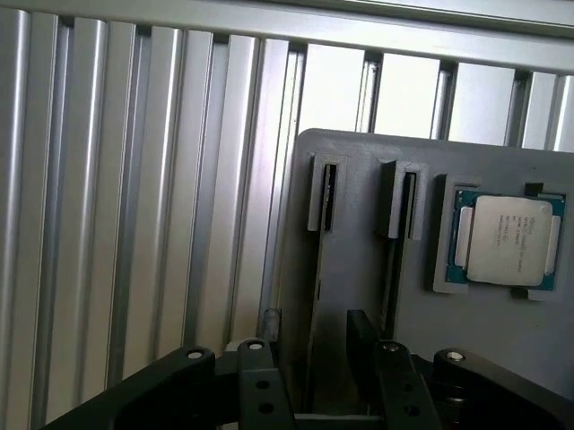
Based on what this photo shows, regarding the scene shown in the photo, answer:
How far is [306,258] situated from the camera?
0.18 meters

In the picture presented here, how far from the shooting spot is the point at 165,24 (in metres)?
0.18

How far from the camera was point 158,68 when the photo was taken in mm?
183

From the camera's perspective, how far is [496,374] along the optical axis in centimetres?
9.1

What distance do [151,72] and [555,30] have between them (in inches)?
8.36

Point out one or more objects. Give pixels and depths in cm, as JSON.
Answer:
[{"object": "ram", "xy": [311, 313], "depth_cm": 17.1}, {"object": "slotted bracket", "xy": [325, 192], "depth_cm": 15.4}, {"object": "grey slotted holder", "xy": [359, 270], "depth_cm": 18.2}, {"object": "processor chip", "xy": [507, 236], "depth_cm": 16.7}]

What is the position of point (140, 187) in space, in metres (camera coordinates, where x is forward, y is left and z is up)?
(0.185, 0.077, 0.017)

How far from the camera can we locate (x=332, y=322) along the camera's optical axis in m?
0.18

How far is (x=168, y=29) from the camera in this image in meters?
0.18

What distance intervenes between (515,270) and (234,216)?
0.14 m

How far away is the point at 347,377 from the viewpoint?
0.18 metres

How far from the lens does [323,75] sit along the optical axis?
0.18 meters

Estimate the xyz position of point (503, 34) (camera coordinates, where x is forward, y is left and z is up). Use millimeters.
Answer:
(186, -116, 98)

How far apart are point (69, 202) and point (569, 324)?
0.27 metres

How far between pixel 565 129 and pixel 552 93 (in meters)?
0.02
